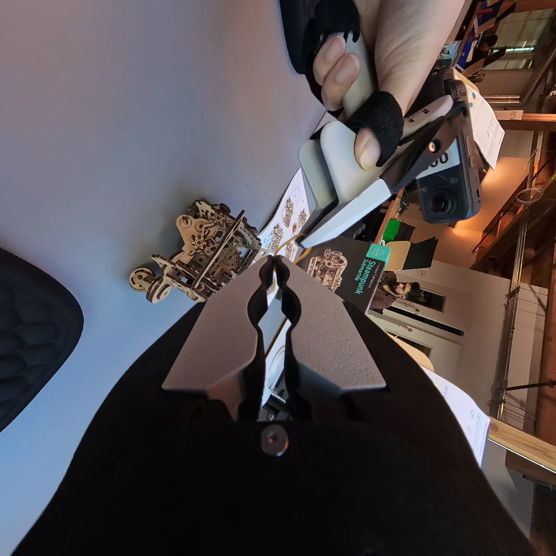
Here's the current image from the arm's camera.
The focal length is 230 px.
The camera depth at the point at column 202, row 190 is 0.237 m.
Looking through the camera, the point at column 224, row 118 is about 0.232 m away.
The depth gap between the point at column 82, row 441 and the farther point at column 449, row 307 is 4.443 m.
The nearer to the camera, of the point at column 9, row 378 and the point at column 405, row 513, is the point at column 405, row 513.
The estimated distance from the point at column 405, row 513 to the point at column 82, row 441 is 0.069 m.
From where the picture was taken, the point at column 351, row 310 is about 0.091 m away.
